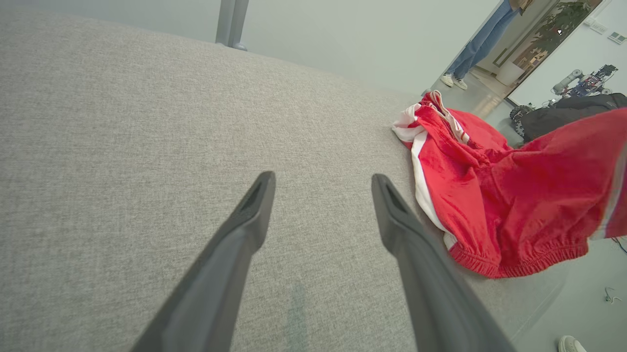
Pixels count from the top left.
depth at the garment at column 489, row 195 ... 0.287 m.
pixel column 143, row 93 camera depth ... 0.209 m.
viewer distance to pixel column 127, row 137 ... 0.174 m.
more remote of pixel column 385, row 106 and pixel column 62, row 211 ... Pixel column 385, row 106.
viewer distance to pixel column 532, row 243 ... 0.230 m.
